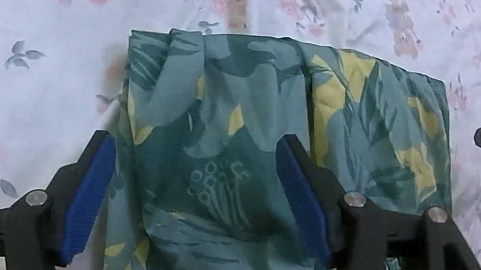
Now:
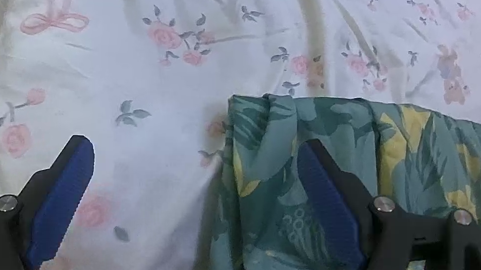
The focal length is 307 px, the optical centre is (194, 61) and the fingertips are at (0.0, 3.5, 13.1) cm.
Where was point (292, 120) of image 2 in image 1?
[198, 58]
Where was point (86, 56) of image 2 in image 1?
out of view
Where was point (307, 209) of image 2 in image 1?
[221, 165]
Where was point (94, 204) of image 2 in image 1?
out of view
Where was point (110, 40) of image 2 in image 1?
out of view
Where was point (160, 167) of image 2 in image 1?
[51, 112]
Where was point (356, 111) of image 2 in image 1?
[281, 50]
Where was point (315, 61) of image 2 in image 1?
[238, 0]
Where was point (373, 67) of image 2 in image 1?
[309, 11]
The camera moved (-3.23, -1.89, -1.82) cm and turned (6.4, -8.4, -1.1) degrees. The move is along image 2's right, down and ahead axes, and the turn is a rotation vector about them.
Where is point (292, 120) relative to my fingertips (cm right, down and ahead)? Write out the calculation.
Match in image 1: (198, 58)
Lens distortion: too large to triangulate
Depth by eye ≈ 16.8 cm
Right of the camera ≈ 5.7 cm
Down from the camera ≈ 3.5 cm
From the fingertips = (right, down, depth) - fingertips = (5.7, 3.5, 16.8) - (0.0, 3.5, 13.1) = (5.7, 0.0, 3.7) cm
Between the fingers? no
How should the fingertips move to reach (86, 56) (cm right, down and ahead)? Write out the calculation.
Match in image 1: out of view, so can't triangulate
Depth by eye ≈ 18.5 cm
Right of the camera ≈ -6.8 cm
Down from the camera ≈ -0.3 cm
From the fingertips = (right, down, depth) - fingertips = (-6.8, -0.3, 18.5) - (0.0, 3.5, 13.1) = (-6.8, -3.8, 5.4) cm
Between the fingers? no
